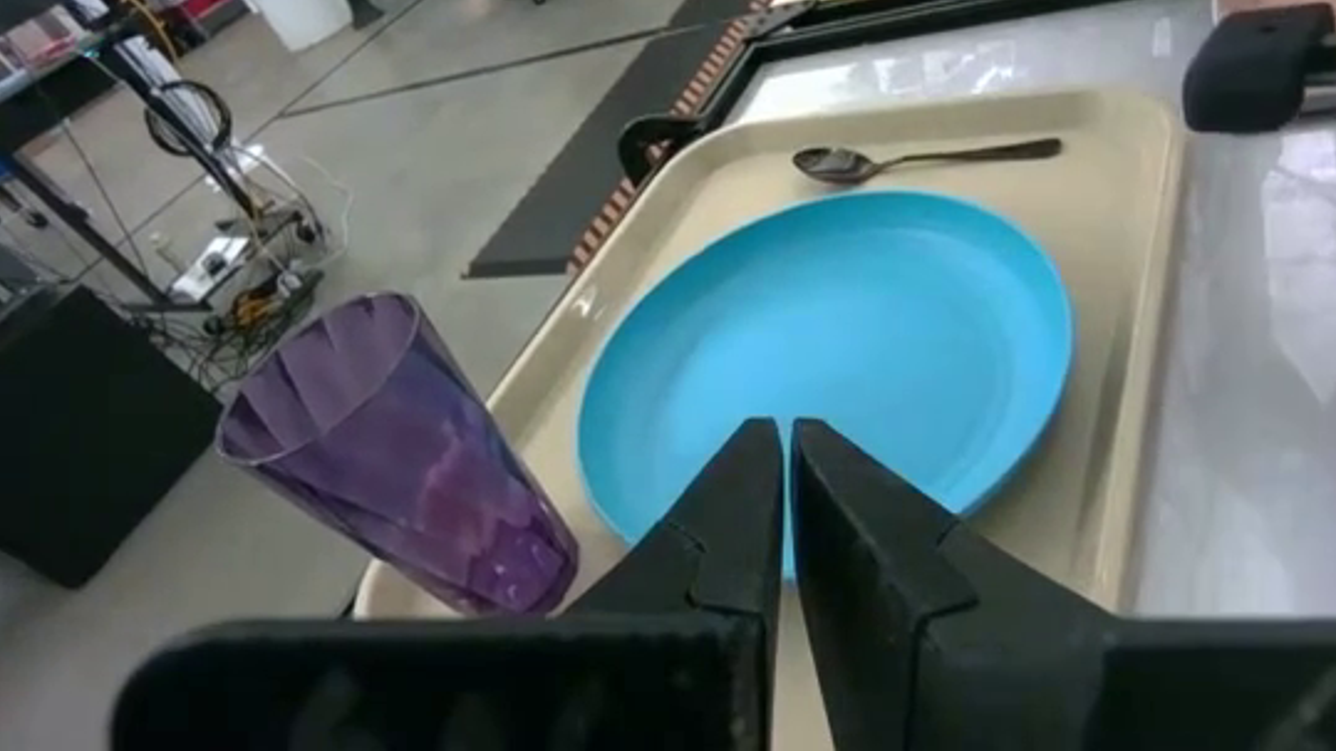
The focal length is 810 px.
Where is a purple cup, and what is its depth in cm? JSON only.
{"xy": [353, 425], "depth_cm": 29.8}
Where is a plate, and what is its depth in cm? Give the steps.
Location: (871, 313)
Opposite edges: (591, 381), (1070, 338)
Span in pixels = √((1070 - 591)² + (381 - 338)²) = 481 px
Real span ≈ 24.8 cm
Distance = focal length × real span / span in pixels = 810 × 24.8 / 481 = 41.8 cm
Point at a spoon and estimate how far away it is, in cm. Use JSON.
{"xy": [834, 164], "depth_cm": 54.5}
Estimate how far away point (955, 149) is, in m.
0.537
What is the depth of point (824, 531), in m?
0.082
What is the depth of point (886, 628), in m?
0.065
